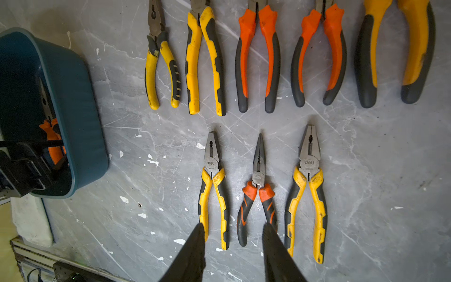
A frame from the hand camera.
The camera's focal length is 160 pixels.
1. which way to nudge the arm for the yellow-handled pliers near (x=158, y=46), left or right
left
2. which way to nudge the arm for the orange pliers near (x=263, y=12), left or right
right
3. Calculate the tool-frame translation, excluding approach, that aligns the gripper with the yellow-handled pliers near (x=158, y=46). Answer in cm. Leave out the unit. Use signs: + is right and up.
(-10.4, 10.1)
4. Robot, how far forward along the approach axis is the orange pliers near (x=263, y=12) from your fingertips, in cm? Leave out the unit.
15.5
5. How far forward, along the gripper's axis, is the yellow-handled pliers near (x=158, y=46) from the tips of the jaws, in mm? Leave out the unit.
195
